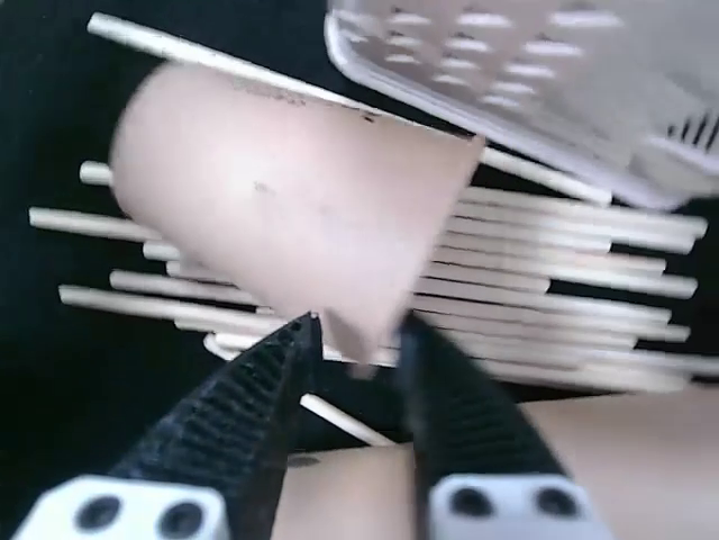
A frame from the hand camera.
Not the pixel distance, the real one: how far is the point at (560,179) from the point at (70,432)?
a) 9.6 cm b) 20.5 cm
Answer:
b)
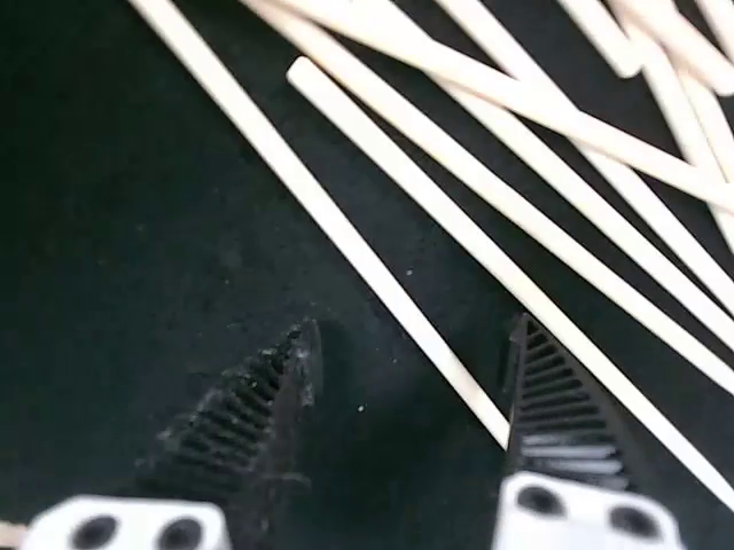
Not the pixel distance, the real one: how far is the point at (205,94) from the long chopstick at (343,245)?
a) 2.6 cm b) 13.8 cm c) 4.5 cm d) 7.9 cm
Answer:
c)
